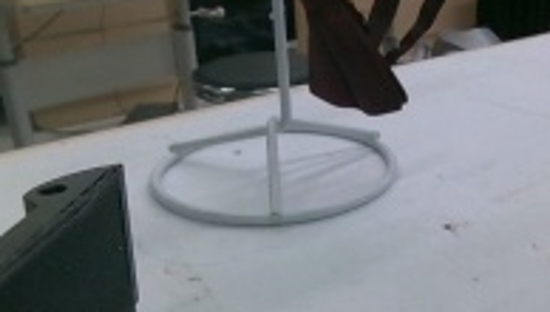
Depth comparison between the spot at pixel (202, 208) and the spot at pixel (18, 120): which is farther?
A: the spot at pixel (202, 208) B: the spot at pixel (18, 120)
B
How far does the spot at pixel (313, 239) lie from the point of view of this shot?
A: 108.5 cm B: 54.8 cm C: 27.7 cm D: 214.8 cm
C
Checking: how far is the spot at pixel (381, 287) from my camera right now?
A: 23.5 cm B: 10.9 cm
A
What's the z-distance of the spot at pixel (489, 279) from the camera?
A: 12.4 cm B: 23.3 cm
B
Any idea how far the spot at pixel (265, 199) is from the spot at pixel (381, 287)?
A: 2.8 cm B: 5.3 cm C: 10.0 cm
C
